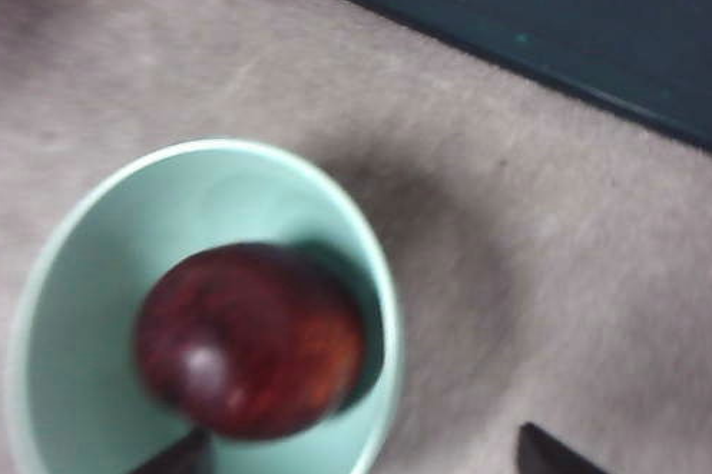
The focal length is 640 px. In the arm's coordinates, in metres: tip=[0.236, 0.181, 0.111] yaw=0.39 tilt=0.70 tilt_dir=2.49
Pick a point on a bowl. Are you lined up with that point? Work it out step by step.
Bowl: at (73, 279)
Where the gripper would land if it went straight down: (470, 443)
Gap right in the image: about -0.102 m
Gap up in the image: about 0.046 m
Image right, in the arm's axes = (cos(yaw), sin(yaw)) = (cos(0.39), sin(0.39)) = (0.925, 0.380)
Image up, in the arm's axes = (-sin(yaw), cos(yaw)) = (-0.380, 0.925)
Move = gap right * image right + gap up * image up = -0.102 * (0.925, 0.380) + 0.046 * (-0.380, 0.925) = (-0.112, 0.004) m
New position = tip + move = (0.236, 0.181) + (-0.112, 0.004) = (0.124, 0.185) m
Length of the move = sqrt((-0.112)^2 + 0.004^2) = 0.112 m
Lined up (within 0.02 m)? 0.112 >= 0.02, so no
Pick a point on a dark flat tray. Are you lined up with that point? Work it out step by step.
Dark flat tray: at (608, 23)
Where the gripper would land if it went straight down: (470, 443)
Gap right in the image: about 0.049 m
Gap up in the image: about 0.129 m
Image right, in the arm's axes = (cos(yaw), sin(yaw)) = (cos(0.39), sin(0.39)) = (0.925, 0.380)
Image up, in the arm's axes = (-sin(yaw), cos(yaw)) = (-0.380, 0.925)
Move = gap right * image right + gap up * image up = 0.049 * (0.925, 0.380) + 0.129 * (-0.380, 0.925) = (-0.004, 0.138) m
New position = tip + move = (0.236, 0.181) + (-0.004, 0.138) = (0.232, 0.319) m
Length of the move = sqrt((-0.004)^2 + 0.138^2) = 0.138 m
Lined up (within 0.02 m)? 0.138 >= 0.02, so no
